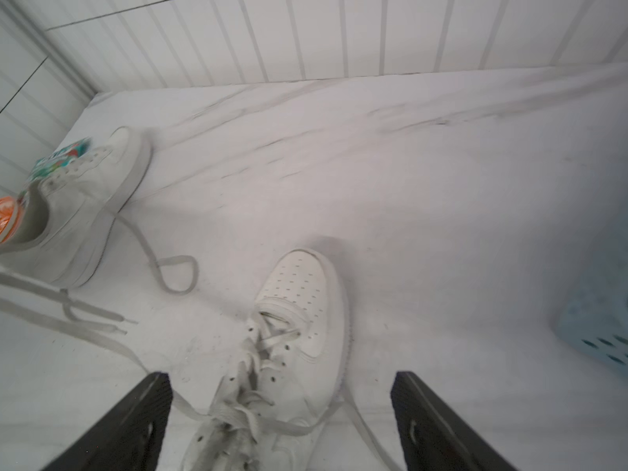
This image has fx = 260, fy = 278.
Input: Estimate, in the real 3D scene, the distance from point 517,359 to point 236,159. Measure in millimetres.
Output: Estimated: 402 millimetres.
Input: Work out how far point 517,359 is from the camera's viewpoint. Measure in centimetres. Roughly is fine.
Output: Approximately 25 centimetres.
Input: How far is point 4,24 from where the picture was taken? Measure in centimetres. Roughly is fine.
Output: 48 centimetres, roughly.
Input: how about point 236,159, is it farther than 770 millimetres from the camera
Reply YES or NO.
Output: NO.
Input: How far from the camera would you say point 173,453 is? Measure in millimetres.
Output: Roughly 255 millimetres.
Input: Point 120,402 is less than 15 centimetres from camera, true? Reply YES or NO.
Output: YES.
